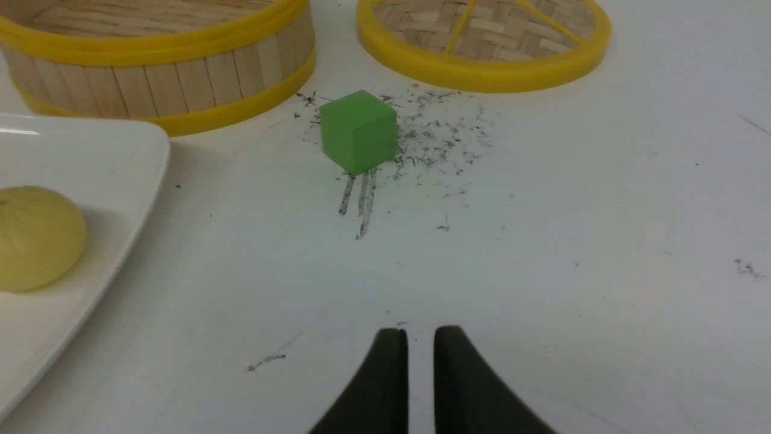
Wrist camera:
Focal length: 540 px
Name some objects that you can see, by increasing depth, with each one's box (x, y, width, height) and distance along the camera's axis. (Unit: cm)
yellow potato: [0, 186, 87, 106]; 24.0 cm
white plate: [0, 115, 170, 306]; 31.6 cm
green cube: [320, 90, 77, 86]; 31.7 cm
bamboo steamer basket: [0, 0, 315, 136]; 33.2 cm
bamboo steamer basket: [357, 0, 254, 93]; 42.0 cm

